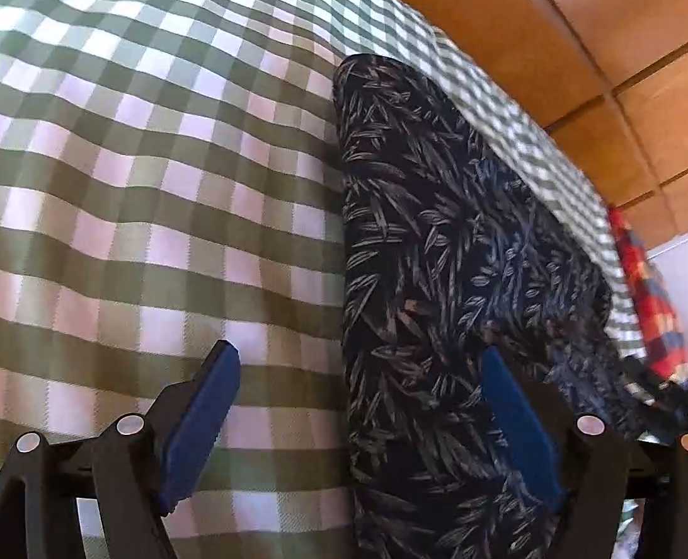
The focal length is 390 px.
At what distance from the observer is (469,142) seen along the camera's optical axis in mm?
172

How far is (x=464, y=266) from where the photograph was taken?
152 mm

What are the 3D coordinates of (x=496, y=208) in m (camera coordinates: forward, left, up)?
(0.178, -0.075, 0.034)

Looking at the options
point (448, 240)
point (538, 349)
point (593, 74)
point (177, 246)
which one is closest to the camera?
point (177, 246)

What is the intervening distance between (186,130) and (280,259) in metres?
0.07

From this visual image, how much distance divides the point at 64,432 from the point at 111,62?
0.14 meters

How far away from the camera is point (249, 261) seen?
142 mm

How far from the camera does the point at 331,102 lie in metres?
0.20

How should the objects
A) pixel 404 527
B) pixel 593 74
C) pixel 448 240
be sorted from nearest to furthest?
pixel 404 527 < pixel 448 240 < pixel 593 74

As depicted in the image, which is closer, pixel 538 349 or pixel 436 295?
pixel 436 295

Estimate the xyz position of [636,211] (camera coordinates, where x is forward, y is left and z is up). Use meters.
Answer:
(0.769, -0.742, 0.156)

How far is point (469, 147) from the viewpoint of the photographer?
6.70 inches

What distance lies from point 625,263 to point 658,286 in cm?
14.8

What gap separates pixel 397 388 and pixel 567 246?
0.19 metres

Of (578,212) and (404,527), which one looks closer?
(404,527)

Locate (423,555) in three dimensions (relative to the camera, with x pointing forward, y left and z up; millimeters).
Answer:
(97, -23, -87)

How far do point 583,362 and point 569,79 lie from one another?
49.0 cm

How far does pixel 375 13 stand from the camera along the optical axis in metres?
0.29

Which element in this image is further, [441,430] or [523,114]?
[523,114]

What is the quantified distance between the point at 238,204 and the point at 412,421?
0.10 metres

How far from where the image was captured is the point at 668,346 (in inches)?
19.04

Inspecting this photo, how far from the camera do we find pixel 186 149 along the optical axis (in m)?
0.14

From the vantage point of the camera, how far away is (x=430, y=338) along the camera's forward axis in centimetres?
12.7
